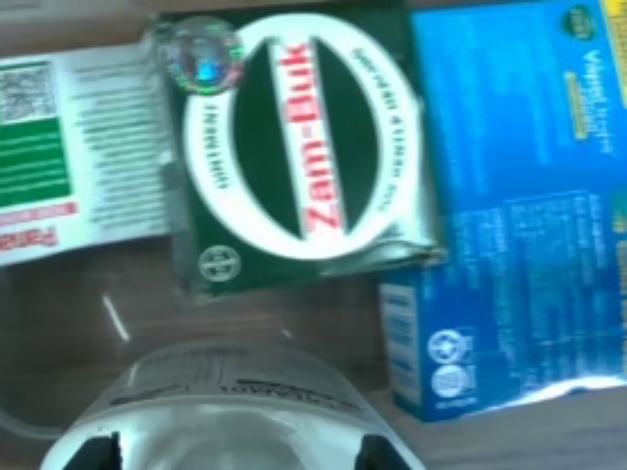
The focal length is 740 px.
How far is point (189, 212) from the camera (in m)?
0.164
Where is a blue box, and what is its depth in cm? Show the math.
Position in the image: (539, 319)
Endpoints: (488, 6), (543, 398)
Size in the image = √((543 − 488)² + (398 − 6)²) = 396 px
Actual size ≈ 10.7 cm
Distance = focal length × actual size ÷ size in the image = 740 × 10.7 ÷ 396 = 20.0 cm
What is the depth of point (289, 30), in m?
0.170
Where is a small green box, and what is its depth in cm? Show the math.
Position in the image: (301, 187)
Endpoints: (284, 8), (313, 281)
Size in the image = √((313 − 284)² + (281 − 8)²) = 275 px
Actual size ≈ 6.3 cm
Distance = focal length × actual size ÷ size in the image = 740 × 6.3 ÷ 275 = 17.0 cm
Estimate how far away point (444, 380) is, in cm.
19.6
